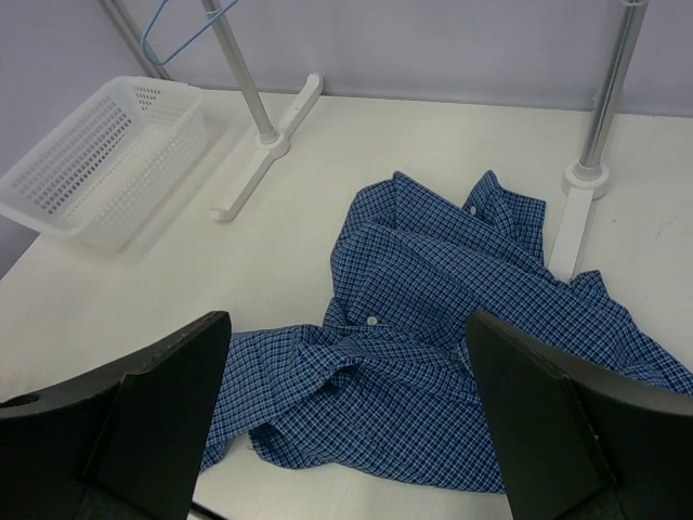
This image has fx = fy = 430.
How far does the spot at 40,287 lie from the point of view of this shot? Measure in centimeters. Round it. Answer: Close to 71 centimeters.
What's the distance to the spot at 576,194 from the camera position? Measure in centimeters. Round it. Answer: The depth is 56 centimeters.
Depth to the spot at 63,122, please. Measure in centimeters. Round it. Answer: Close to 78 centimeters.
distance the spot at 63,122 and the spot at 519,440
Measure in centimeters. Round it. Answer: roughly 93 centimeters
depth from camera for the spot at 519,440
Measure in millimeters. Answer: Roughly 106 millimeters from the viewpoint.
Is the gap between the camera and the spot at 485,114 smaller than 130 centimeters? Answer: yep
